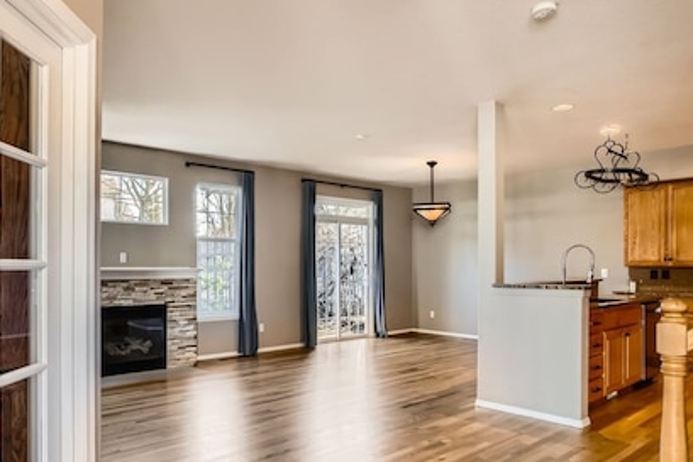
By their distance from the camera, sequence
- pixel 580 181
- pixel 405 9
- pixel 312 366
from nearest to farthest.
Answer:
pixel 405 9, pixel 312 366, pixel 580 181

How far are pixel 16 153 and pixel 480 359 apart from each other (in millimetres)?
4262

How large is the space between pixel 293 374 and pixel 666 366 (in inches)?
172

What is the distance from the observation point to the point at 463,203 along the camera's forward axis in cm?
940

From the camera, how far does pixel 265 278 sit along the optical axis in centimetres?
745

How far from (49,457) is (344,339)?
717cm

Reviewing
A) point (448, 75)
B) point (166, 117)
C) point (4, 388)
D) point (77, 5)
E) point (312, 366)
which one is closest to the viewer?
point (4, 388)

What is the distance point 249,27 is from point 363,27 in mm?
670

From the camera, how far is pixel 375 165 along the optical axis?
7.68 metres

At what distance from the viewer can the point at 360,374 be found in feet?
19.6

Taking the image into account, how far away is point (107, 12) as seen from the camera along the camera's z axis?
279 cm

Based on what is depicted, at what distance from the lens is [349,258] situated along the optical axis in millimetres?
8972

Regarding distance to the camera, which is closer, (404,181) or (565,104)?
(565,104)

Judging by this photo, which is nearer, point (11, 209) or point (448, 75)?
point (11, 209)

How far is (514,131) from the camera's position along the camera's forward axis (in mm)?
5919

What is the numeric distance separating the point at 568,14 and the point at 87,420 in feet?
10.4

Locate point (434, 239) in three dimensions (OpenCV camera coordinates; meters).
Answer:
(1.53, 0.18, 9.75)

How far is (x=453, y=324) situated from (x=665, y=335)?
7450mm

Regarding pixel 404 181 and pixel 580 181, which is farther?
pixel 404 181

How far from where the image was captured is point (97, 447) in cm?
173

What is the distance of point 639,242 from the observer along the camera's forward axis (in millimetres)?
7038

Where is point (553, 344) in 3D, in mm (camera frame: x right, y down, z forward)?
(1634, 931, 4446)

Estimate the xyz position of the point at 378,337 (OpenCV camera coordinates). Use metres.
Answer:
(0.50, 1.82, 8.89)
